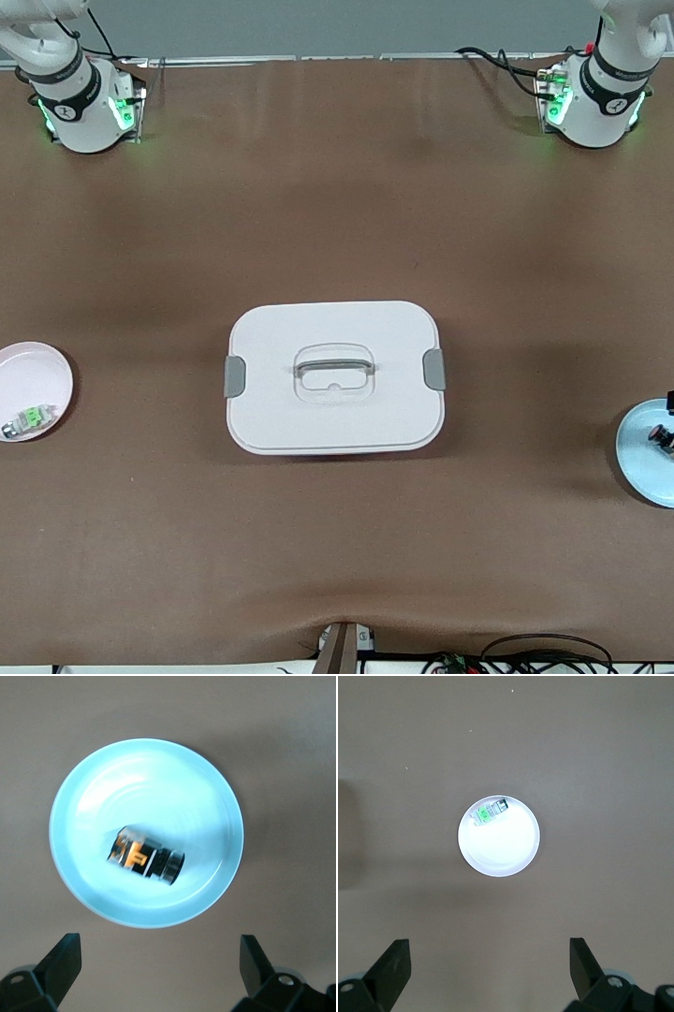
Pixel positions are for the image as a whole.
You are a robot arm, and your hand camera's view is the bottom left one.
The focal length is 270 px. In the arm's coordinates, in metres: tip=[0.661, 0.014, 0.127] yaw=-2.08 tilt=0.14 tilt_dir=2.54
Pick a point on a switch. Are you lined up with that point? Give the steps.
Switch: pixel (145, 857)
Where the gripper would land: (168, 881)
Error right in the image ≈ -0.019 m
Error up in the image ≈ 0.034 m
Image right, in the arm's axes = (cos(yaw), sin(yaw)) = (cos(-2.08), sin(-2.08)) = (-0.487, -0.873)
Image up, in the arm's axes = (-sin(yaw), cos(yaw)) = (0.873, -0.487)
Move = error right × image right + error up × image up = -0.019 × (-0.487, -0.873) + 0.034 × (0.873, -0.487) = (0.039, 0.000) m
Target = tip + move = (0.661, 0.014) + (0.039, 0.000) = (0.700, 0.014) m
Distance to move = √(0.039² + 0.000²) = 0.039 m
Lined up (within 0.02 m)? 0.039 ≥ 0.02, so no
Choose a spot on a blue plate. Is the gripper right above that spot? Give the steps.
Blue plate: pixel (84, 794)
Where the gripper would land: (168, 881)
Error right in the image ≈ -0.078 m
Error up in the image ≈ 0.090 m
Image right, in the arm's axes = (cos(yaw), sin(yaw)) = (cos(-2.08), sin(-2.08)) = (-0.487, -0.873)
Image up, in the arm's axes = (-sin(yaw), cos(yaw)) = (0.873, -0.487)
Move = error right × image right + error up × image up = -0.078 × (-0.487, -0.873) + 0.090 × (0.873, -0.487) = (0.117, 0.024) m
Target = tip + move = (0.661, 0.014) + (0.117, 0.024) = (0.778, 0.038) m
Distance to move = √(0.117² + 0.024²) = 0.119 m
Lined up (within 0.02 m)? 0.119 ≥ 0.02, so no
